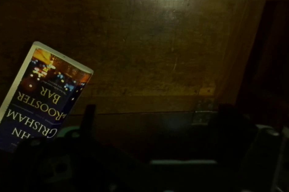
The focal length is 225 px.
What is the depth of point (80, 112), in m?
0.43
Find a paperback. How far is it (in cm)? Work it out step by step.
Pixel: (38, 97)
Opposite edges: (9, 90), (64, 119)
Apparent size = √((64 - 9)² + (119 - 90)²) = 62 px
True size ≈ 10.1 cm
Depth = focal length × true size / apparent size = 225 × 10.1 / 62 = 36.7 cm
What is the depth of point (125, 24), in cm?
38.6
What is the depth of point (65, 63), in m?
0.36
